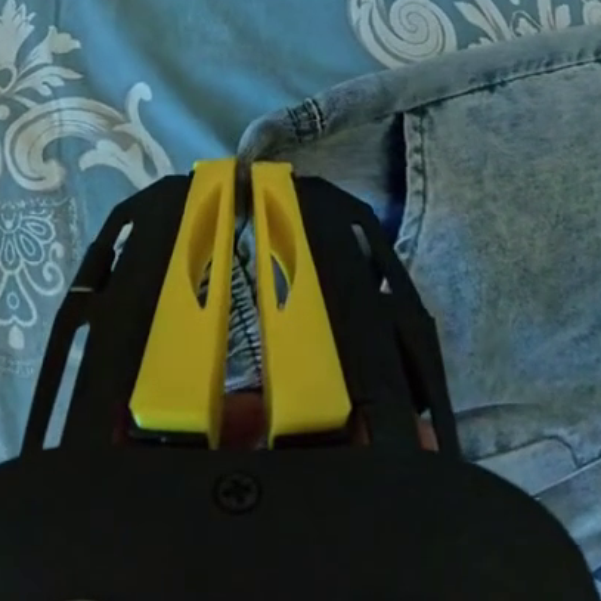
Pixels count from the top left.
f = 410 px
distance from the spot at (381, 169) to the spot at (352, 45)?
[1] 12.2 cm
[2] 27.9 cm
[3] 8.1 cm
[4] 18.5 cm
[3]
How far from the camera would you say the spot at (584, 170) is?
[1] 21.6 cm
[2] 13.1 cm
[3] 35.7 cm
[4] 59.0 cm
[1]
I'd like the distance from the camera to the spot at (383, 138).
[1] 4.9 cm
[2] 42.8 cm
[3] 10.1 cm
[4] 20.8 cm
[4]
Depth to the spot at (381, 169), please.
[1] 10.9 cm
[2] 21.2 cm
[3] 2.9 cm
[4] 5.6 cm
[2]
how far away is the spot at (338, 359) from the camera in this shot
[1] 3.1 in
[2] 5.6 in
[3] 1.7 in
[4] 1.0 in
[1]
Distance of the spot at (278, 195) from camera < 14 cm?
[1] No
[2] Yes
[2]
